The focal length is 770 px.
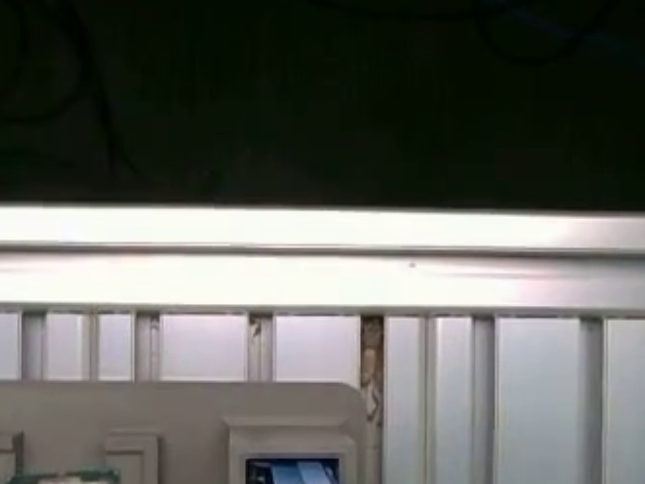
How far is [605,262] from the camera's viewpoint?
0.287 meters

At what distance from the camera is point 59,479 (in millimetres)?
241

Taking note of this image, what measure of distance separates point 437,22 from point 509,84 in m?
0.140

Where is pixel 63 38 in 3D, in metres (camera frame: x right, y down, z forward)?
(-0.372, -0.290, 1.111)

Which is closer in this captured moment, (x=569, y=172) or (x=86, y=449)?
(x=86, y=449)

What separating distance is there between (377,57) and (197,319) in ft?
3.076

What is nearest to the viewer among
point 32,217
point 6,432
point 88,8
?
point 6,432

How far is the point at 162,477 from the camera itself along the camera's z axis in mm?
254

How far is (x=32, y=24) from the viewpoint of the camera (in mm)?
1109

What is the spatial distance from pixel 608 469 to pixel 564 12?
103.2cm

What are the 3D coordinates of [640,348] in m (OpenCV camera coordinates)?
(0.116, 0.039, 0.285)

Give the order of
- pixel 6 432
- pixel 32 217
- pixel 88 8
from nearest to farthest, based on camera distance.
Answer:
pixel 6 432, pixel 32 217, pixel 88 8

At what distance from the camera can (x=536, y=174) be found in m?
1.166

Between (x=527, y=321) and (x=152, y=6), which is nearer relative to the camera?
(x=527, y=321)

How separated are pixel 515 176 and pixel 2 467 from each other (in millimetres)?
1012

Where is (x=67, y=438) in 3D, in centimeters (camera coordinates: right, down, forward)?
(-8.7, 6.6, 25.2)

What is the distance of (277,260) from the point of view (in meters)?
0.276

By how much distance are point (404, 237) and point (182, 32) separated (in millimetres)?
927

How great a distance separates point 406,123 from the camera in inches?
45.28

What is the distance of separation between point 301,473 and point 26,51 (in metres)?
1.043

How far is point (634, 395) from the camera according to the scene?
0.929 ft

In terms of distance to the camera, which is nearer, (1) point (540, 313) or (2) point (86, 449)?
(2) point (86, 449)

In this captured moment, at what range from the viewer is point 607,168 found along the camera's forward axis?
117.9 cm
